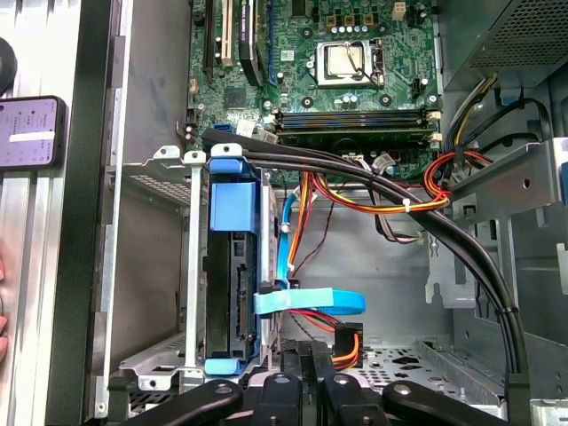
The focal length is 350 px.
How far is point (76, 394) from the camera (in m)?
0.165
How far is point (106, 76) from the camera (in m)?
0.188
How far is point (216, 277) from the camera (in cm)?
18.8
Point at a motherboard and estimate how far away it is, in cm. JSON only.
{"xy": [334, 75], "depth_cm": 33.7}
